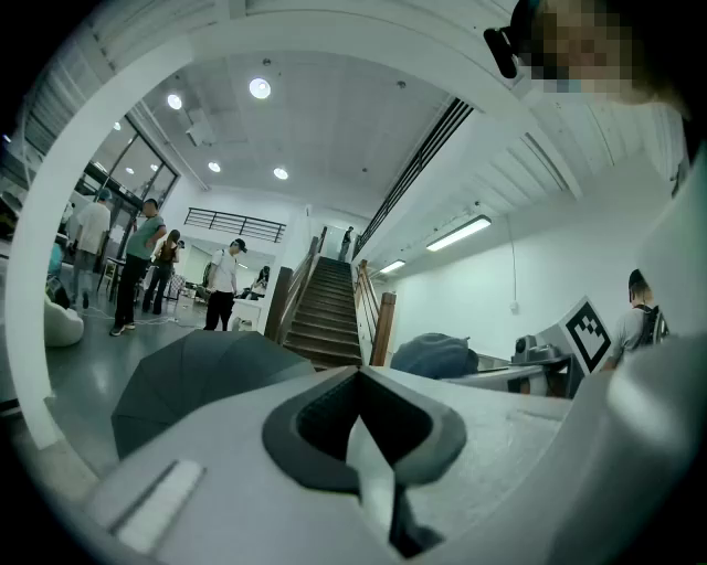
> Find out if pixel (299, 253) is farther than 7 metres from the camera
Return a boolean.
False
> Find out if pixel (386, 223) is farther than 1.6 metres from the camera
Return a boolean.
True
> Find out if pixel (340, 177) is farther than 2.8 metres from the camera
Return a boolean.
True
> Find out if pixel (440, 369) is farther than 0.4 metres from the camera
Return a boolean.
False
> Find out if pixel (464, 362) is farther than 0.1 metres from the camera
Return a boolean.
True
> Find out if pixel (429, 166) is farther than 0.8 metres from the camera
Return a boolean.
True
